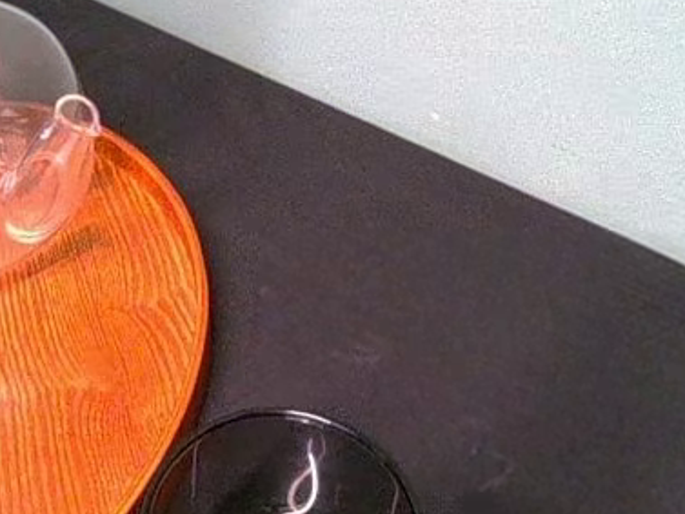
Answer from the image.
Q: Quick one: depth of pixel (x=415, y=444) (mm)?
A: Approximately 247 millimetres.
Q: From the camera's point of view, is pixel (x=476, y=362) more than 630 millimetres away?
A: No.
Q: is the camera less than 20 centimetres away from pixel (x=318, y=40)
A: No.
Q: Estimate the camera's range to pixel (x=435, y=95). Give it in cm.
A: Approximately 38 centimetres.
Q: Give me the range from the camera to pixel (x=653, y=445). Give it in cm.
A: Approximately 26 centimetres.
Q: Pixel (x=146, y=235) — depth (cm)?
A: Approximately 31 centimetres.
